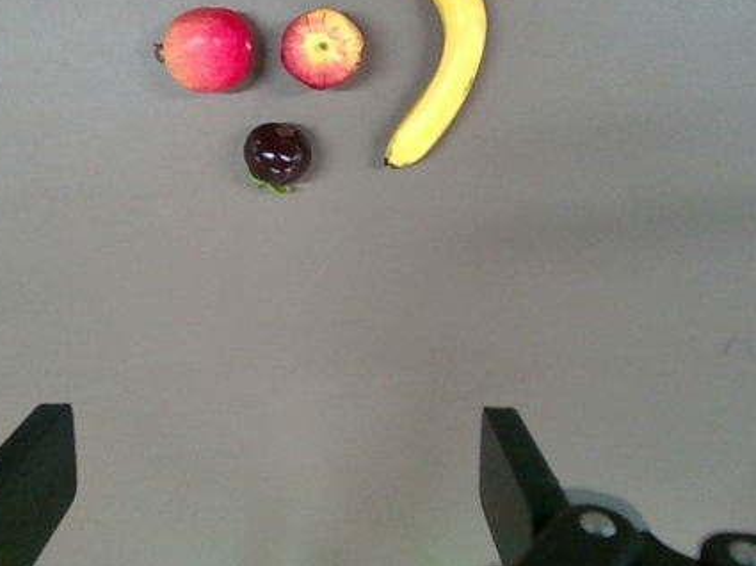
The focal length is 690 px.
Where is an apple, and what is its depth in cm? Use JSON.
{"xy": [324, 50], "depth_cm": 58.2}
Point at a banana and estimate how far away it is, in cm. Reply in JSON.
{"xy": [449, 59], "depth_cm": 60.2}
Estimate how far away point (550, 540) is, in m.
0.103
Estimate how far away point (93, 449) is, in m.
0.732
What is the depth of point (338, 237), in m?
0.673
